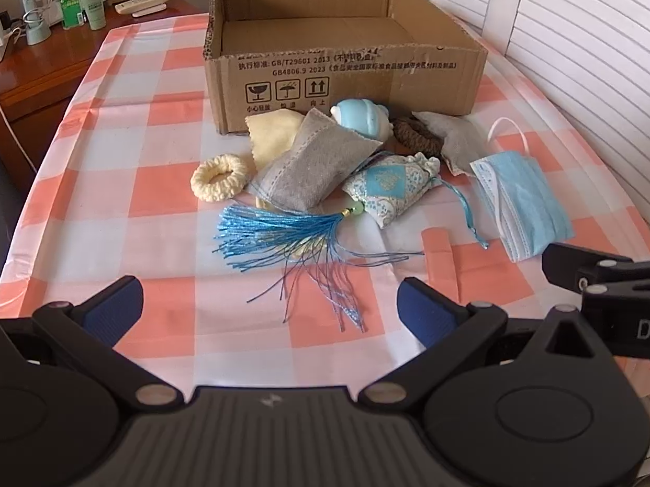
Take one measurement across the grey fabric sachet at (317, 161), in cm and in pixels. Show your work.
True size ≈ 7.8 cm
Edge pixels: (279, 208), (345, 128)
Size in pixels = √((345 - 279)² + (208 - 128)²) = 104 px
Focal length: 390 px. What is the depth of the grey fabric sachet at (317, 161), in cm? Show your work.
Distance from the camera = focal length × true size / size in pixels = 390 × 7.8 / 104 = 29.2 cm
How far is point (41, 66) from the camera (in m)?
0.608
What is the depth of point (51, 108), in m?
0.614
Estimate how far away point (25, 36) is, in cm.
72.4
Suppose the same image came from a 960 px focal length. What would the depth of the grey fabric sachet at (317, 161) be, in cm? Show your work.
Distance from the camera = focal length × true size / size in pixels = 960 × 7.8 / 104 = 72.0 cm
